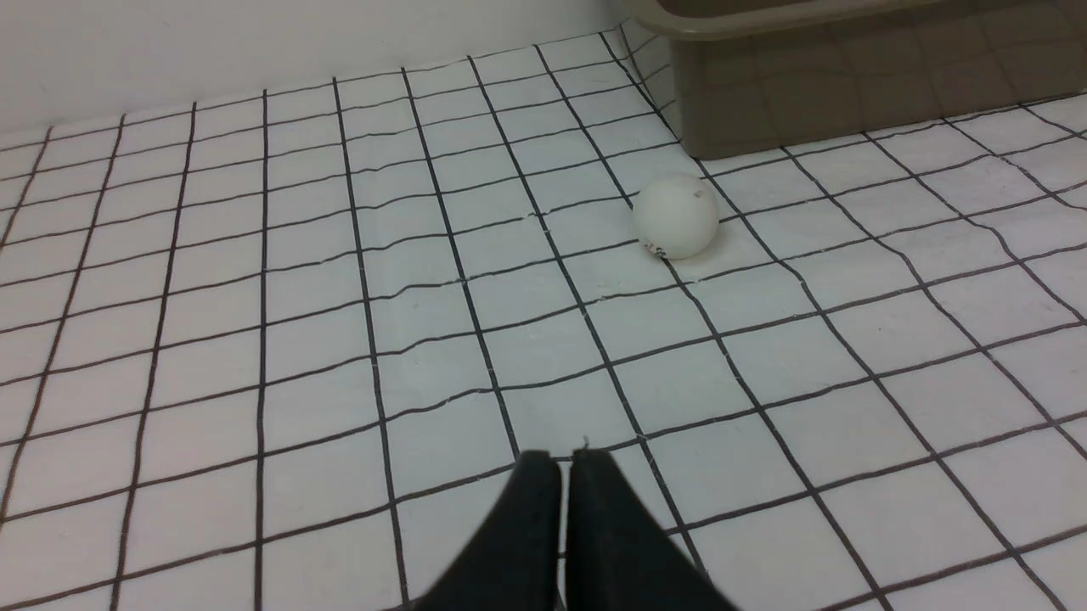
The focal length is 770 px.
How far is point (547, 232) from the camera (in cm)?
40.1
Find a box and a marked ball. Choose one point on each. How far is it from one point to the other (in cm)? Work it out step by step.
Box: pixel (849, 92), depth ≈ 40.8 cm
Marked ball: pixel (675, 215), depth ≈ 35.6 cm
Difference across the image ≈ 12.4 cm
Depth difference = 40.8 - 35.6 = 5.2 cm
Total distance = √(difference across the image² + depth difference²) = √(12.4² + 5.2²) = 13.4 cm
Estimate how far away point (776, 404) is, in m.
0.305
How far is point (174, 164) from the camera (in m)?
0.483
